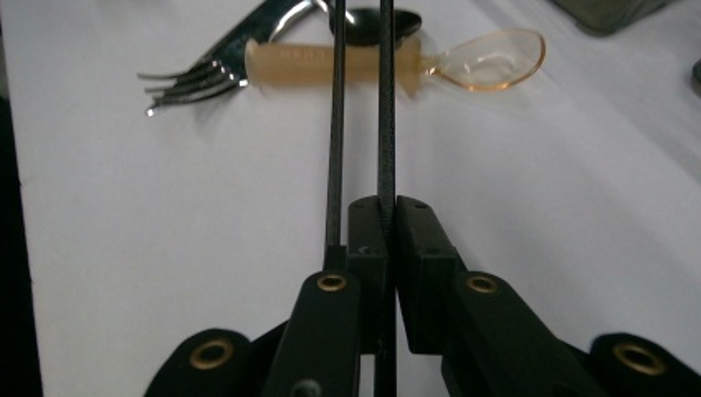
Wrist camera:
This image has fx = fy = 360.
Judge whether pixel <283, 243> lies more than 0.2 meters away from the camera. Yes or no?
No
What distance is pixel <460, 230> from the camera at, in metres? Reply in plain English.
Approximately 0.134 meters.
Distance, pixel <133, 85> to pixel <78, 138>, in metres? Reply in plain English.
0.037 meters
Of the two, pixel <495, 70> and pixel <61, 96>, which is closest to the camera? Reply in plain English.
Pixel <495, 70> is nearer.
